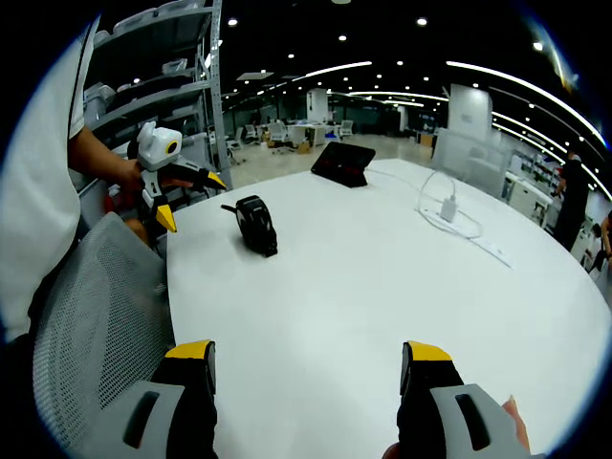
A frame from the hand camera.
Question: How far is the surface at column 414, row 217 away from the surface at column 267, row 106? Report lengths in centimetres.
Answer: ~599.7cm

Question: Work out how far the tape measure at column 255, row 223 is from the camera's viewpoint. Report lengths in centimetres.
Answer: ~32.2cm

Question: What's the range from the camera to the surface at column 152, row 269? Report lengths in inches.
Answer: ~11.8in

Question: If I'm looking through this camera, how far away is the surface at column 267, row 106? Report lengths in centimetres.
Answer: ~475.2cm

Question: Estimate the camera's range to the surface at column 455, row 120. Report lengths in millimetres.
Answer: ~3218mm

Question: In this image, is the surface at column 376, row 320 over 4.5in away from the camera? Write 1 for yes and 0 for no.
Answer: 1

